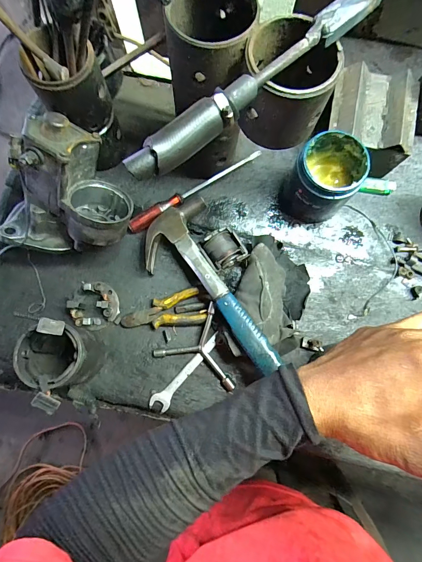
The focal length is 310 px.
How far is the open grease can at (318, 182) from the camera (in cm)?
44.6
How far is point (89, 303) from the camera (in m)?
0.440
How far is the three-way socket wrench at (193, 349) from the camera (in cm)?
45.1
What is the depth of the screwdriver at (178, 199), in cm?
48.7
